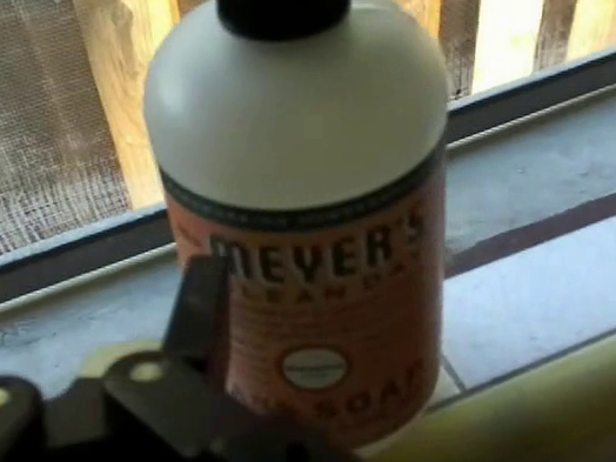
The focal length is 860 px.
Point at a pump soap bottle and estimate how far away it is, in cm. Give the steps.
Pixel: (299, 77)
Edge pixels: (144, 98), (445, 106)
Apparent size = √((445 − 144)² + (106 − 98)²) = 301 px
Physical size ≈ 6.3 cm
Depth = focal length × physical size ÷ apparent size = 860 × 6.3 ÷ 301 = 18.0 cm
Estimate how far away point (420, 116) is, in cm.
17.5
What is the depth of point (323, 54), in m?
0.170
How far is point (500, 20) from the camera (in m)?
0.394
